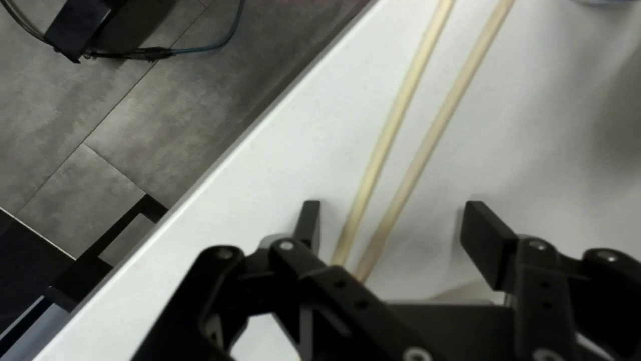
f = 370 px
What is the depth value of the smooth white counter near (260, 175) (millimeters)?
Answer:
155 millimeters
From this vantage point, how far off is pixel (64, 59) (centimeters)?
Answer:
89.4 centimeters
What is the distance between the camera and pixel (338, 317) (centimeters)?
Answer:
8.4 centimeters
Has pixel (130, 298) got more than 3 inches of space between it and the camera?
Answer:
yes
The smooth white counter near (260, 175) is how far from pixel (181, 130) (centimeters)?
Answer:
90.8 centimeters
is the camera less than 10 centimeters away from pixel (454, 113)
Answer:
no
